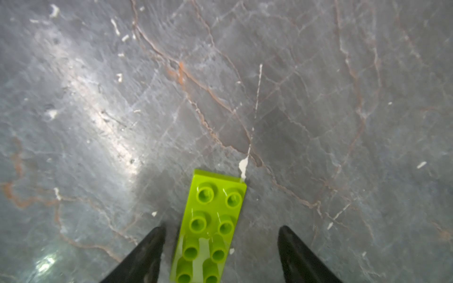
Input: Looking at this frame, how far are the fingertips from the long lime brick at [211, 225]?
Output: approximately 0.9 cm
